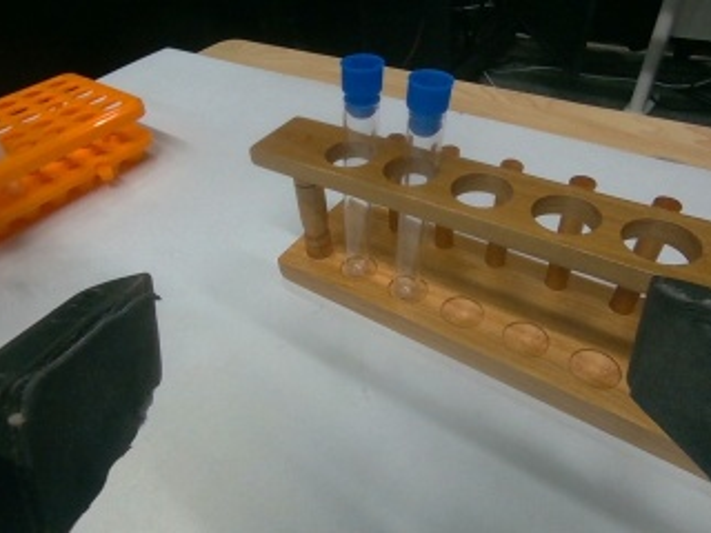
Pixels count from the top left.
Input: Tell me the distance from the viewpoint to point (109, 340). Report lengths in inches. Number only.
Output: 2.7
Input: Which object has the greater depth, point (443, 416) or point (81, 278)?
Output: point (81, 278)
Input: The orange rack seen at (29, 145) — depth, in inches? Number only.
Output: 13.2
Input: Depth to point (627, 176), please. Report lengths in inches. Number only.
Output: 12.6
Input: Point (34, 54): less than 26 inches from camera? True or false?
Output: false
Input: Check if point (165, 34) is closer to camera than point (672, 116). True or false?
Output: true
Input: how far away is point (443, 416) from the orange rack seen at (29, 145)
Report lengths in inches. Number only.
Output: 13.1
